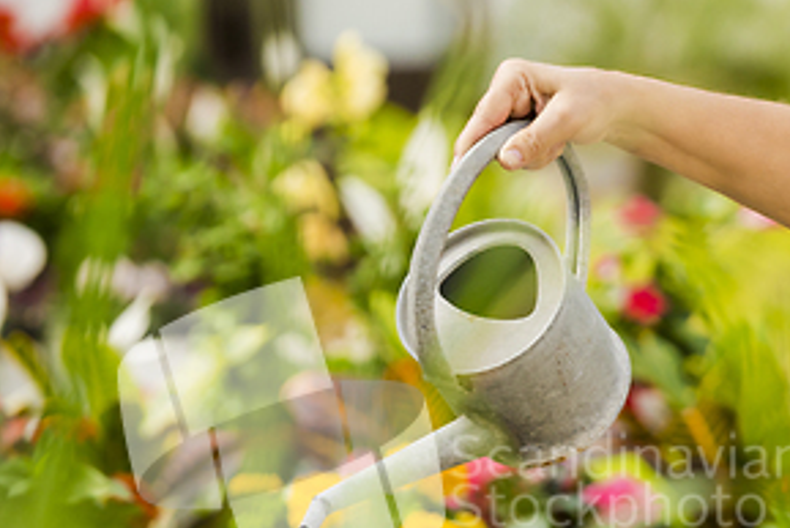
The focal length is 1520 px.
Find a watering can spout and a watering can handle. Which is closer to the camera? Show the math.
Watering can spout: pixel (403, 469), depth ≈ 106.4 cm
Watering can handle: pixel (444, 228), depth ≈ 93.5 cm
Comparison: 93.5 < 106.4
Answer: watering can handle
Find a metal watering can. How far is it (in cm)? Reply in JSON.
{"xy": [487, 357], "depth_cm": 102.1}
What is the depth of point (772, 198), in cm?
117.1
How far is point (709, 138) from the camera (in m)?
1.122
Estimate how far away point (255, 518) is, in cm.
145.1
